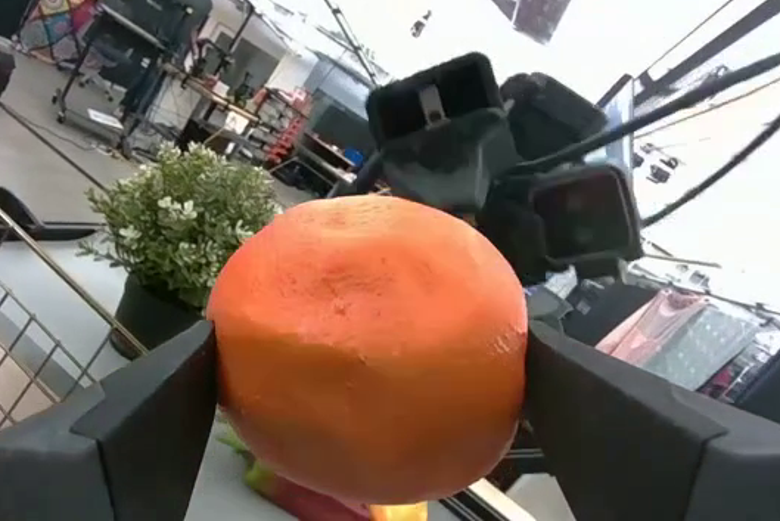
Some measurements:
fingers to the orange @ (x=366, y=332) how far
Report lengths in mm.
roughly 25 millimeters
